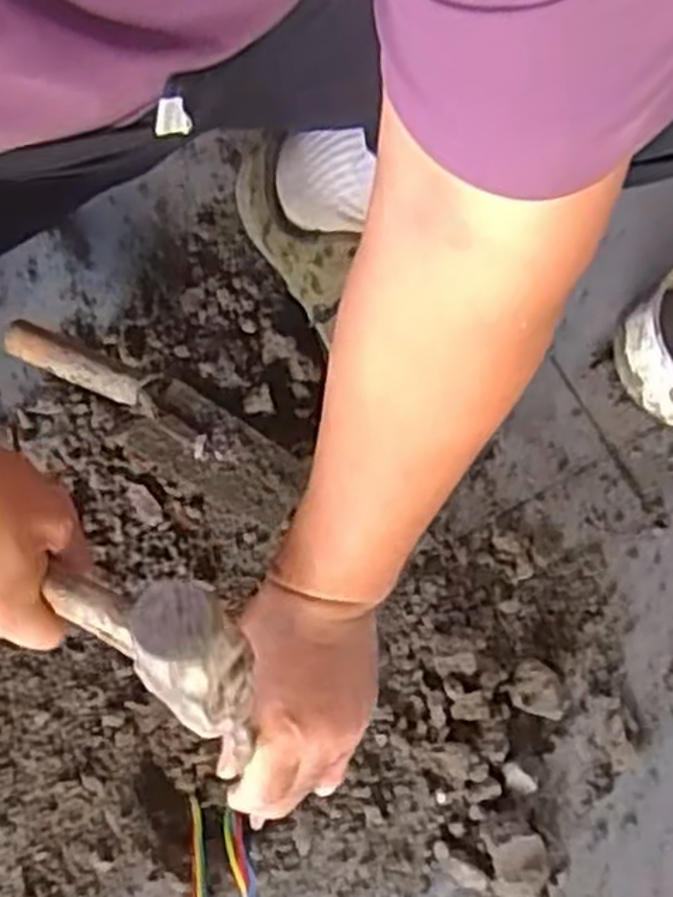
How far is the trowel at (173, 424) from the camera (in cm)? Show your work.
Opposite edges: (8, 324), (294, 506)
Real size ≈ 23.5 cm
Size in the image = √((294 - 8)² + (506 - 324)²) = 339 px
Focal length ≈ 960 px
Distance from the camera = focal length × real size / size in the image = 960 × 23.5 / 339 = 66.5 cm
